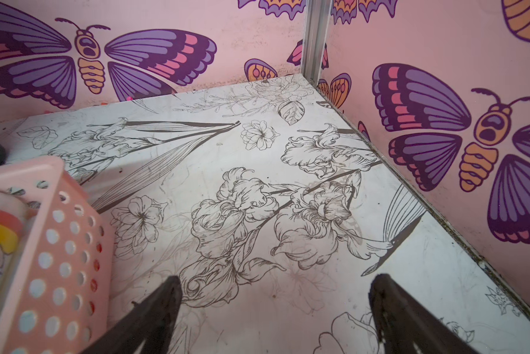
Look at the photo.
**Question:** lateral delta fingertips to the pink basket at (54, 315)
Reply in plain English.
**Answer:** My estimate is 123mm left.

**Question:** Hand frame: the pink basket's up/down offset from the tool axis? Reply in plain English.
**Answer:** 25mm down.

